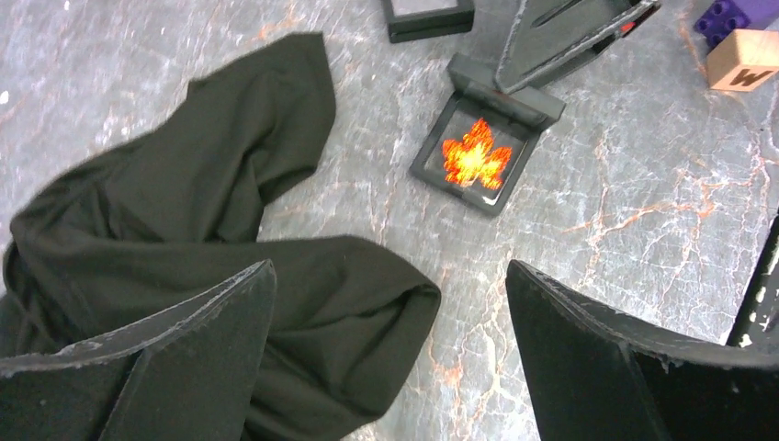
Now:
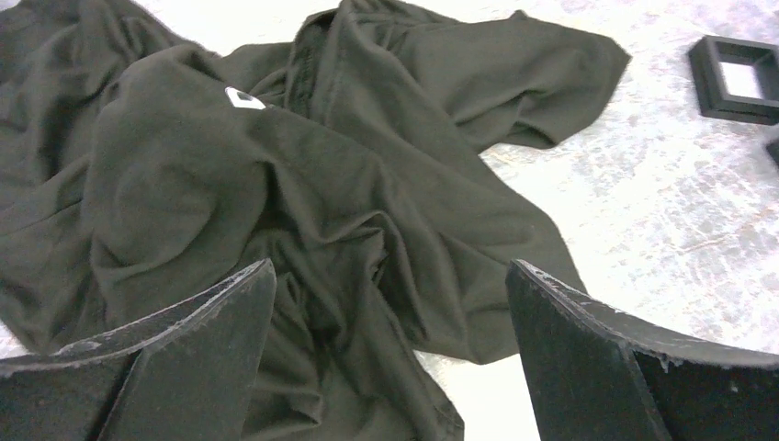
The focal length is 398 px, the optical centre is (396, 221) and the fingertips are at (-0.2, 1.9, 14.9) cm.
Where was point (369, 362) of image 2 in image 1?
out of view
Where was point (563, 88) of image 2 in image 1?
[283, 112]
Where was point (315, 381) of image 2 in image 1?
out of view
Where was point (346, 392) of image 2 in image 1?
out of view
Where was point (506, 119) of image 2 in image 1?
[249, 193]
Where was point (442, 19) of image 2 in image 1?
[134, 145]
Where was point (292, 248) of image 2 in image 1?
out of view
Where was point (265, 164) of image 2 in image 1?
out of view
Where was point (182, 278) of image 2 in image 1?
out of view
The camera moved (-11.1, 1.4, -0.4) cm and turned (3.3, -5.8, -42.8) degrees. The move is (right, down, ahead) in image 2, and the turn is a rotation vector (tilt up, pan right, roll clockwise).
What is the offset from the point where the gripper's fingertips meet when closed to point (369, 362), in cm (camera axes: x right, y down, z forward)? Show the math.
Match in image 1: out of view, so can't triangulate
Estimated depth ≈ 20.0 cm
Right of the camera = (x - centre x) * depth / focal length = (369 - 396) * 20.0 / 398 = -1.4 cm
Down from the camera = (y - centre y) * depth / focal length = (362 - 221) * 20.0 / 398 = 7.1 cm
From the fingertips = (right, down, depth) - fingertips = (-1.4, 7.1, 20.0) - (-0.2, 1.9, 14.9) = (-1.2, 5.2, 5.1) cm
Between the fingers? no
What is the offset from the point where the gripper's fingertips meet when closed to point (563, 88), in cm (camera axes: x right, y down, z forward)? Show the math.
Match in image 1: (283, 112)
Lens distortion: small
Without the rotation = (283, 112) rotated by (-3.3, 5.8, 42.8) degrees = (416, 104)
Disparity in x = 416 - 563 = -147 px
Pixels from centre = 416 - 396 = 20 px
Depth = (focal length * move right - pixels from centre * move ahead) / disparity = (398 * (-11.1) - 20 * (-0.4)) / (-147) = (-4417.8 - (-8)) / (-147) = -4409.8 / (-147) = 30.0 cm
Right of the camera = (x - centre x) * depth / focal length = (563 - 396) * 30.0 / 398 = 12.6 cm
Down from the camera = (y - centre y) * depth / focal length = (88 - 221) * 30.0 / 398 = -10.0 cm
From the fingertips = (right, down, depth) - fingertips = (12.6, -10.0, 30.0) - (-0.2, 1.9, 14.9) = (12.8, -11.9, 15.1) cm
Between the fingers? no
